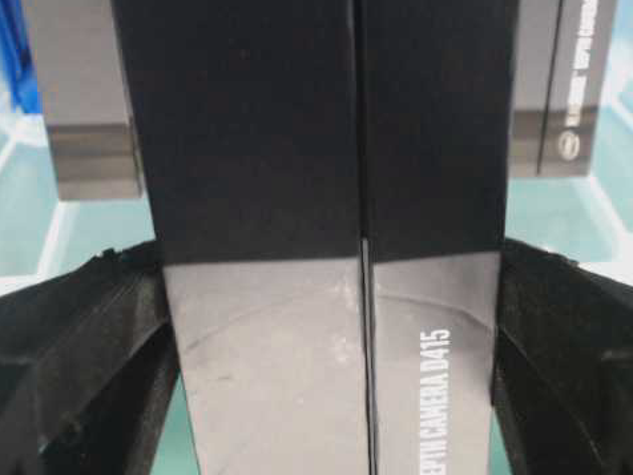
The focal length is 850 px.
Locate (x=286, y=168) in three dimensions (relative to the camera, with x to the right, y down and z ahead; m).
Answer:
(-0.004, -0.010, 0.117)

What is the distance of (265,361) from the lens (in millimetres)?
135

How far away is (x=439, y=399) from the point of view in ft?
0.461

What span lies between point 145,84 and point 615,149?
308 millimetres

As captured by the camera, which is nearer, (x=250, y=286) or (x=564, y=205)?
(x=250, y=286)

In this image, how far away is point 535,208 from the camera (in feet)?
1.131

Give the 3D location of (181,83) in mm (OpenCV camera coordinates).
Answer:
(-17, -20, 109)

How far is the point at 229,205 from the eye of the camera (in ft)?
0.394

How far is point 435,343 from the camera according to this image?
0.442ft

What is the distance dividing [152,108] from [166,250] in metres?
0.023

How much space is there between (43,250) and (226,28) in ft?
0.770

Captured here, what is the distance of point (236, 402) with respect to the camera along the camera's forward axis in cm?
13.9

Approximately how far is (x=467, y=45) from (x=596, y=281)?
0.132 ft

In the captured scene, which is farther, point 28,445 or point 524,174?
point 524,174

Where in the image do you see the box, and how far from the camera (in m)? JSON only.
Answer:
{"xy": [309, 101], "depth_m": 0.112}

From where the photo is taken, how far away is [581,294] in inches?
4.56

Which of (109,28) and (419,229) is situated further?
(109,28)

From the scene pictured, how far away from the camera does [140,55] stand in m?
0.107
